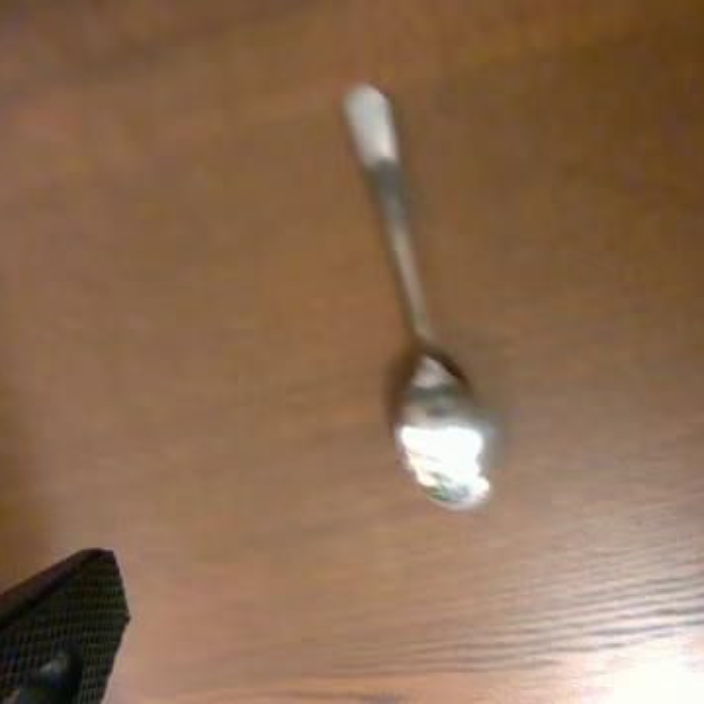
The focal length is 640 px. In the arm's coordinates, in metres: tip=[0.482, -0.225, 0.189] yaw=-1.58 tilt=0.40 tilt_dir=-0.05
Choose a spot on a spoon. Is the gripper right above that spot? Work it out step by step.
Spoon: pixel (440, 421)
Going straight down, the gripper lands at: (415, 415)
Gap right in the picture ≈ 0.012 m
Gap up in the picture ≈ -0.002 m
Picture right, in the arm's axes = (cos(yaw), sin(yaw)) = (cos(-1.58), sin(-1.58)) = (-0.009, -1.000)
Picture up, in the arm's axes = (-sin(yaw), cos(yaw)) = (1.000, -0.009)
Move = gap right × picture right + gap up × picture up = 0.012 × (-0.009, -1.000) + (-0.002) × (1.000, -0.009) = (-0.002, -0.012) m
Goal = tip + move = (0.482, -0.225) + (-0.002, -0.012) = (0.480, -0.237) m
Length of the move = √((-0.002)² + (-0.012)²) = 0.012 m
Lined up (within 0.02 m)? 0.012 < 0.02, so yes
